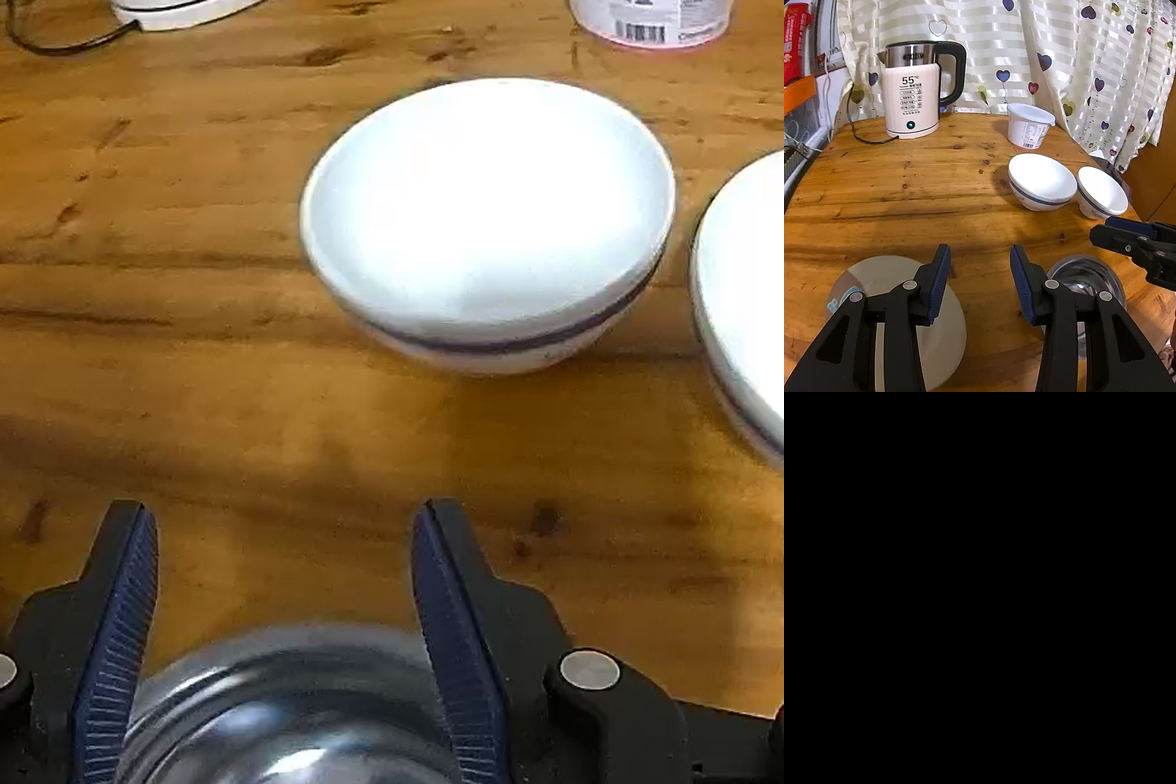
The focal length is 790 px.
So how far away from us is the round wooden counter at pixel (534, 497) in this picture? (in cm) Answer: 23.3 cm
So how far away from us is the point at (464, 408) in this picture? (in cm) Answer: 25.4 cm
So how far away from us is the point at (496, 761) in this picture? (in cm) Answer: 7.6 cm
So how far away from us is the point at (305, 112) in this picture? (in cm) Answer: 36.2 cm
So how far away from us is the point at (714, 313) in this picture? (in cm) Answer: 18.5 cm
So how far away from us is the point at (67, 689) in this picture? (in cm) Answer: 7.5 cm
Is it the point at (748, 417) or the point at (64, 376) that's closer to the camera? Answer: the point at (748, 417)
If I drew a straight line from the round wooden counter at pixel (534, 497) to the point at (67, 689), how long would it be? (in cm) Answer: 17.5 cm
